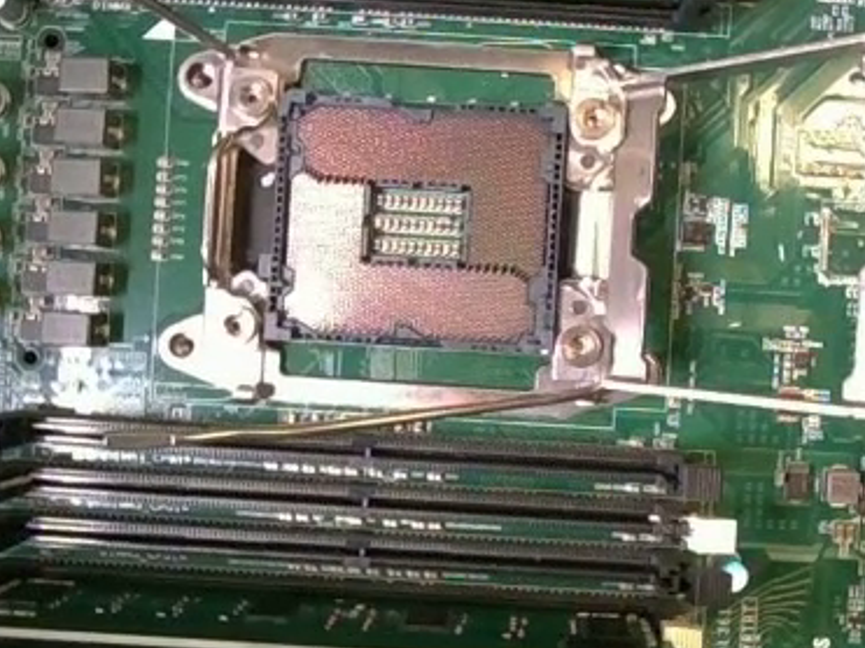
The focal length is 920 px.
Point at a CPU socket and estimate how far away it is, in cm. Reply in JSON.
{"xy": [411, 222], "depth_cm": 19.0}
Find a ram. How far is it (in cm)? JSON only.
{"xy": [320, 618], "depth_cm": 17.1}
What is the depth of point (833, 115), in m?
0.192
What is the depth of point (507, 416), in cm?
19.1
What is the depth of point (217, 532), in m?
0.188
